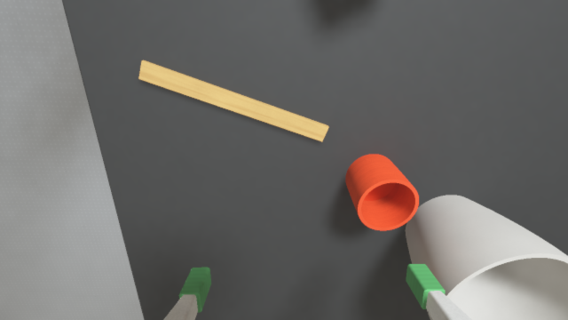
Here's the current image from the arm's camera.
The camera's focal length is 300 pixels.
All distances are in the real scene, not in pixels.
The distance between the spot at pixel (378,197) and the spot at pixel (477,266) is 3.1 inches.
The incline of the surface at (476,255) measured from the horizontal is 86°.
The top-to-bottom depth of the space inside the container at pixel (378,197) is 1.3 inches.
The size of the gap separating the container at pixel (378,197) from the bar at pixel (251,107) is 1.2 inches.
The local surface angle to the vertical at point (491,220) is 10°.
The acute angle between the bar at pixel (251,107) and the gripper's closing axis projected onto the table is 22°.
